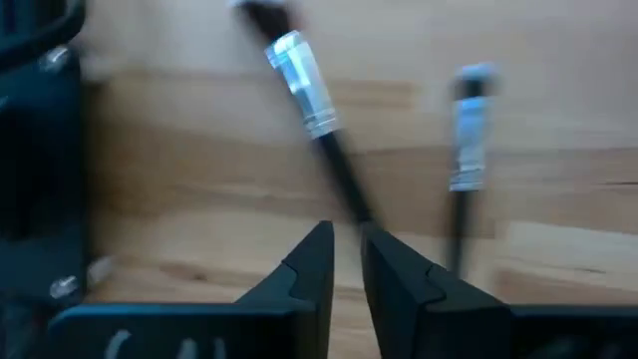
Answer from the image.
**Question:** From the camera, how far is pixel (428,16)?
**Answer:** about 13.7 cm

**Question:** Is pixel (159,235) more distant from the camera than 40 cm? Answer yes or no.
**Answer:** no

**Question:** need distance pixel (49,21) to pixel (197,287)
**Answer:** about 14.2 cm

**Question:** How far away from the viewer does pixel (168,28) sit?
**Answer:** about 15.2 cm

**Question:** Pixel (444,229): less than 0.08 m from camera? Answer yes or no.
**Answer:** no

